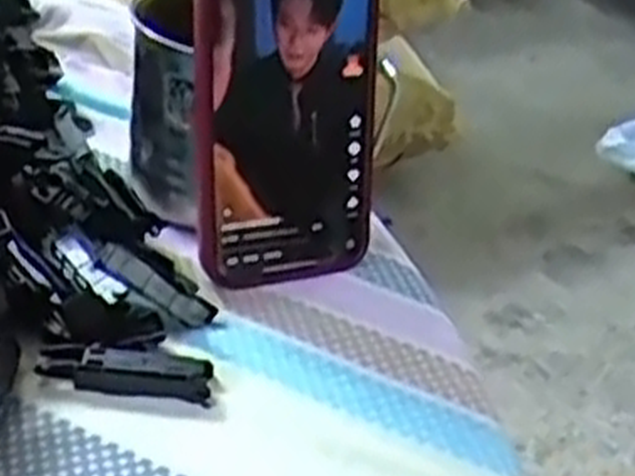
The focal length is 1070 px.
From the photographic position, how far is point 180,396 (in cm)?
38.5

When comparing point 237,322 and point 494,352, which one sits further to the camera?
point 494,352

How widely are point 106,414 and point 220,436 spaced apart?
4.1 cm

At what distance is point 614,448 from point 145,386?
4.392 feet

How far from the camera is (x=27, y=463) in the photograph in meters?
0.352

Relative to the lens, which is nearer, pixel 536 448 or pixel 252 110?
pixel 252 110

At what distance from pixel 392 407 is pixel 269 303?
2.89 inches

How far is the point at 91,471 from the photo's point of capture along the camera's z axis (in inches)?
13.92

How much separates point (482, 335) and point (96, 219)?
143.4 cm

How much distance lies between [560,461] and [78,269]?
1.233 metres

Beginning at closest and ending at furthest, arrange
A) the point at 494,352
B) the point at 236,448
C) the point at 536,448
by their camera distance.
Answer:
1. the point at 236,448
2. the point at 536,448
3. the point at 494,352

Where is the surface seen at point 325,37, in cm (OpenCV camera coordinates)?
(0.3, -8.0, 43.3)

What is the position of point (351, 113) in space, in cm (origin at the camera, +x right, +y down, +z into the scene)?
(1.4, -5.2, 44.8)

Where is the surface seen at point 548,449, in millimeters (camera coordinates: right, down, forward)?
(328, 302, 1559)

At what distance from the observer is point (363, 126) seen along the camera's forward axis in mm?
450

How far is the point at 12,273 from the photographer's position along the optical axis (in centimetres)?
39.9

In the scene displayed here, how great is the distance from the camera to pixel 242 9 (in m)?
0.415

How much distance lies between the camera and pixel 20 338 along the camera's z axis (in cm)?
38.8

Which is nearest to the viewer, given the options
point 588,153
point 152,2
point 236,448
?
point 236,448

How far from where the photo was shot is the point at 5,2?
0.642m

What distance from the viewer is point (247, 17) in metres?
0.417

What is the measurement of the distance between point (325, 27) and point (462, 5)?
1.442 meters
